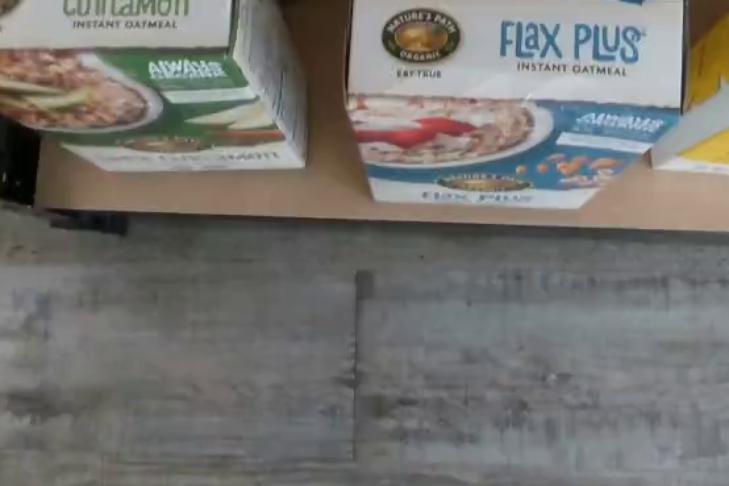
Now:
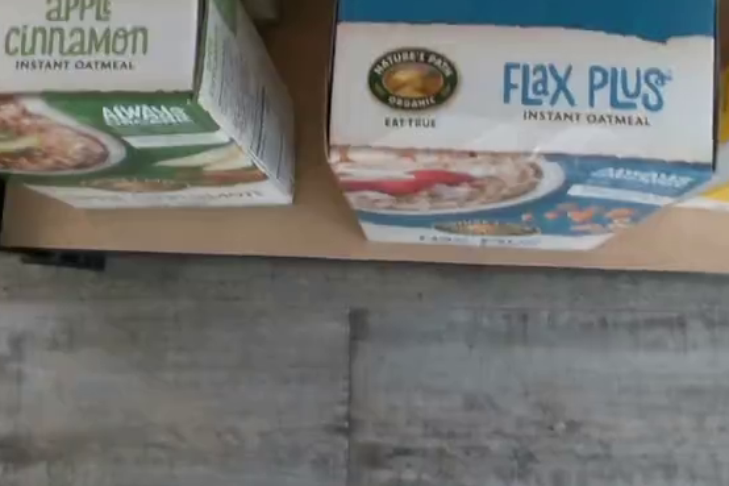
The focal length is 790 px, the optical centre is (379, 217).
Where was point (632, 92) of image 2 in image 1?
[611, 46]
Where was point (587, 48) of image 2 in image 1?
[573, 8]
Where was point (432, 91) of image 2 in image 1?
[437, 46]
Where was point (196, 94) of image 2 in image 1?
[231, 49]
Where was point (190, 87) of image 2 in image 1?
[226, 43]
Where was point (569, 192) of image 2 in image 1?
[557, 141]
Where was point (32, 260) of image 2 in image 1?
[61, 222]
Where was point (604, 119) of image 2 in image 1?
[587, 69]
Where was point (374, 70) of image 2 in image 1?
[387, 28]
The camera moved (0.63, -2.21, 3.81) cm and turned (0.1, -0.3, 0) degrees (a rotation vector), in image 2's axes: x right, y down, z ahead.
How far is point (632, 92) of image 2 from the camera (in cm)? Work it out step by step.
Same point in image 1: (611, 46)
Lens distortion: small
Corrected for the turn = (611, 46) rotated by (-0.1, 0.3, 0) degrees = (615, 47)
Disparity in y = 47 - 92 = -45 px
Pixels from centre = 47 - 217 = -170 px
Depth = (focal length * move down - pixels from centre * move ahead) / disparity = (790 * (-2.21) - (-170) * 3.81) / (-45) = (-1745.9 - (-647.7)) / (-45) = -1098.2 / (-45) = 24.4 cm
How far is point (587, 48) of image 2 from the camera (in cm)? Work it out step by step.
Same point in image 1: (573, 8)
Lens distortion: small
Corrected for the turn = (573, 8) rotated by (-0.1, 0.3, 0) degrees = (577, 9)
Disparity in y = 9 - 48 = -39 px
Pixels from centre = 9 - 217 = -208 px
Depth = (focal length * move down - pixels from centre * move ahead) / disparity = (790 * (-2.21) - (-208) * 3.81) / (-39) = (-1745.9 - (-792.48)) / (-39) = -953.42 / (-39) = 24.4 cm
